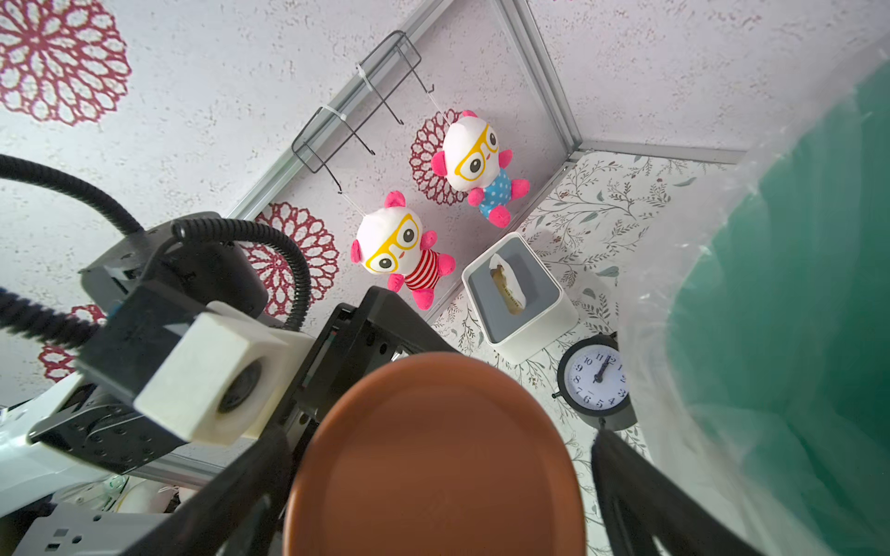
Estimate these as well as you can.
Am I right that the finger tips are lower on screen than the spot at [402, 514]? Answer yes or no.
No.
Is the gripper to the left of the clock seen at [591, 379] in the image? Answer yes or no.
yes
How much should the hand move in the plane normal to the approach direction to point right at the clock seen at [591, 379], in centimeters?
It's 17 cm right and 17 cm down.
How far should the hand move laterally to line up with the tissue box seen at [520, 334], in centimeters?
10 cm right, more or less.
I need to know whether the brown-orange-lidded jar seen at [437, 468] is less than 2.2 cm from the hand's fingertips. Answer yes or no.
yes
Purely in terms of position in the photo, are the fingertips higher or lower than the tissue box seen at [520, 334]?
In the photo, the fingertips appear lower than the tissue box seen at [520, 334].
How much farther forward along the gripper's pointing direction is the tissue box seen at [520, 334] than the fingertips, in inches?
Roughly 11 in.
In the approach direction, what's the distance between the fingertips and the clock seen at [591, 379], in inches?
Approx. 8 in.
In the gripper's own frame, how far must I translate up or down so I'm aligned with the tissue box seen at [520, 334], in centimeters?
Move the gripper 17 cm down.
